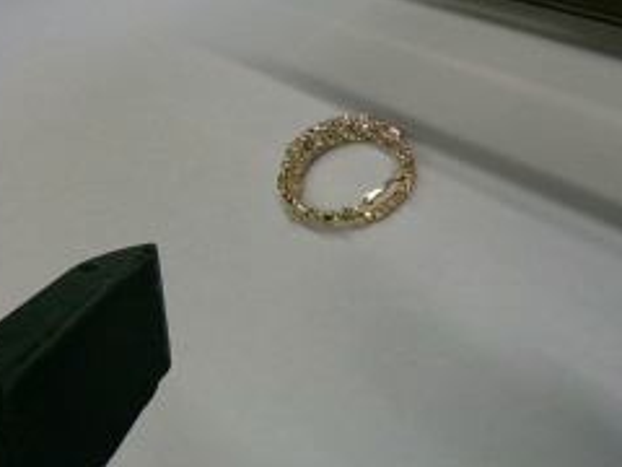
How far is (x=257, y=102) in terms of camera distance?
22.7 cm

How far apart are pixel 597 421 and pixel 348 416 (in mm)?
58

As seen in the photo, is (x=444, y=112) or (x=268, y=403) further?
(x=444, y=112)

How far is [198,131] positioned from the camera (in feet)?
0.743

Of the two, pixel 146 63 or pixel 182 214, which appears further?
pixel 146 63

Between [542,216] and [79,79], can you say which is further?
[79,79]

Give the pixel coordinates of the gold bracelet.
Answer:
(345, 169)

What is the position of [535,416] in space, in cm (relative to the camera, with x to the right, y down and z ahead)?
(5.2, 4.2, 12.5)

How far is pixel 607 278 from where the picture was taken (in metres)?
0.140

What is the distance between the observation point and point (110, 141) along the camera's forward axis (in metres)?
0.238

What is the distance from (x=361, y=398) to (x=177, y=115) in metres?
0.147

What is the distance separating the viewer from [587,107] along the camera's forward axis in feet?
0.584

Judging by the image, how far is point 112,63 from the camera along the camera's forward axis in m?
0.276

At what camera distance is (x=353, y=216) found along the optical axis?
0.173m

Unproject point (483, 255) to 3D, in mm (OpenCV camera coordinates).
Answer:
(49, 6, 155)

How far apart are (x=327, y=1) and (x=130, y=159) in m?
0.116

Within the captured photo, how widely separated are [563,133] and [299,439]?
124 millimetres

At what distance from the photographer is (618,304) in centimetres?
13.5
